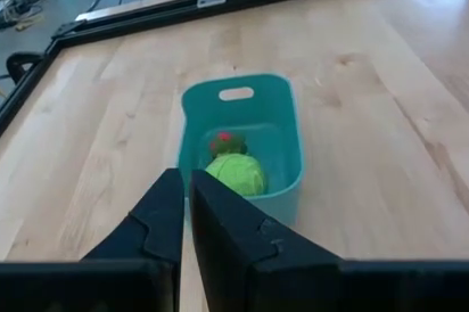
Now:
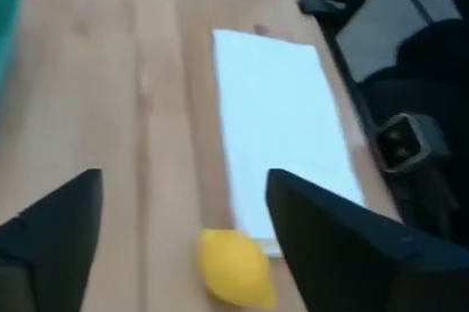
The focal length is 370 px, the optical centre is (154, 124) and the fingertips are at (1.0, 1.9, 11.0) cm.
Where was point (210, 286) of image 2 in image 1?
out of view
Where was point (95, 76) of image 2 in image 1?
[368, 135]
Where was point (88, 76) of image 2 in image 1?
[361, 137]
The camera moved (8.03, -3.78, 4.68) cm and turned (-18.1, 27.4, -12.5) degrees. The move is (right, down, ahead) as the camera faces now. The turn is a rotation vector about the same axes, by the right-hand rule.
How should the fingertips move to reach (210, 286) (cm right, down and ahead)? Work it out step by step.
Match in image 1: out of view, so can't triangulate
Depth by eye: about 24.2 cm
Right of the camera = (x - centre x) * depth / focal length = (210 - 154) * 24.2 / 370 = 3.7 cm
Down from the camera = (y - centre y) * depth / focal length = (286 - 124) * 24.2 / 370 = 10.6 cm
From the fingertips = (right, down, depth) - fingertips = (3.7, 10.6, 24.2) - (1.0, 1.9, 11.0) = (2.7, 8.7, 13.2) cm
Is that point where the fingertips would close? no
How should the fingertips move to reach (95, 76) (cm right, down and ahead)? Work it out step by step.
Match in image 1: (368, 135)
Lens distortion: small
Corrected for the turn = (368, 135) rotated by (18.1, -27.4, 12.5) degrees = (179, 44)
Disparity in x = 179 - 95 = 84 px
Pixels from centre = 179 - 154 = 25 px
Depth = (focal length * move right - pixels from centre * move ahead) / disparity = (370 * 8.03 - 25 * 4.68) / 84 = (2971.1 - 117) / 84 = 2854.1 / 84 = 34.0 cm
Right of the camera = (x - centre x) * depth / focal length = (95 - 154) * 34.0 / 370 = -5.4 cm
Down from the camera = (y - centre y) * depth / focal length = (76 - 124) * 34.0 / 370 = -4.4 cm
From the fingertips = (right, down, depth) - fingertips = (-5.4, -4.4, 34.0) - (1.0, 1.9, 11.0) = (-6.4, -6.3, 23.0) cm
Is that point where the fingertips would close? no
